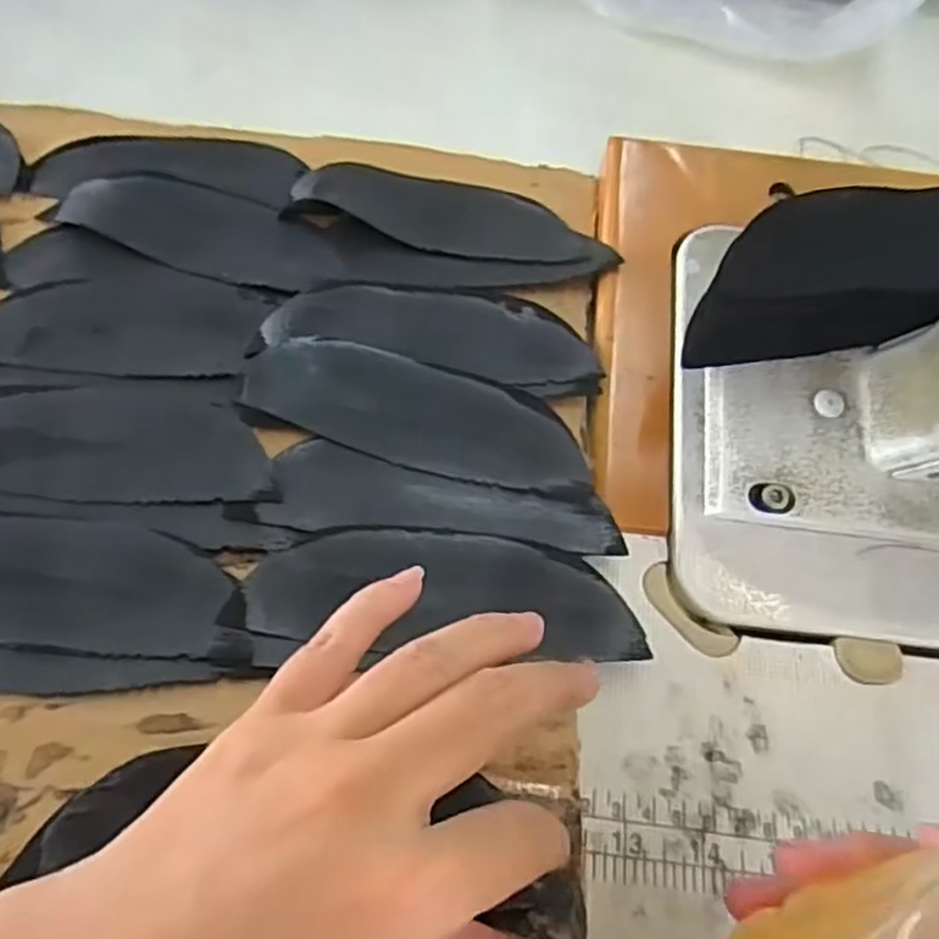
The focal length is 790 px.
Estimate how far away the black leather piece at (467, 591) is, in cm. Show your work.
Opposite edges: (243, 591), (625, 601)
True size ≈ 13.5 cm
Apparent size = sqrt((625 - 243)^2 + (601 - 591)^2) = 382 px
Distance = focal length * true size / apparent size = 790 * 13.5 / 382 = 27.9 cm
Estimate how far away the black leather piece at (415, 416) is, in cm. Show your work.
Opposite edges: (246, 367), (591, 474)
True size ≈ 14.2 cm
Apparent size = sqrt((591 - 246)^2 + (474 - 367)^2) = 361 px
Distance = focal length * true size / apparent size = 790 * 14.2 / 361 = 31.1 cm
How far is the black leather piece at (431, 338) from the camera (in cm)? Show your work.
Opposite edges: (271, 313), (601, 369)
True size ≈ 13.9 cm
Apparent size = sqrt((601 - 271)^2 + (369 - 313)^2) = 335 px
Distance = focal length * true size / apparent size = 790 * 13.9 / 335 = 32.8 cm
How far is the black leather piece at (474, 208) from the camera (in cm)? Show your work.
Opposite edges: (290, 190), (613, 251)
True size ≈ 15.2 cm
Apparent size = sqrt((613 - 290)^2 + (251 - 190)^2) = 329 px
Distance = focal length * true size / apparent size = 790 * 15.2 / 329 = 36.5 cm
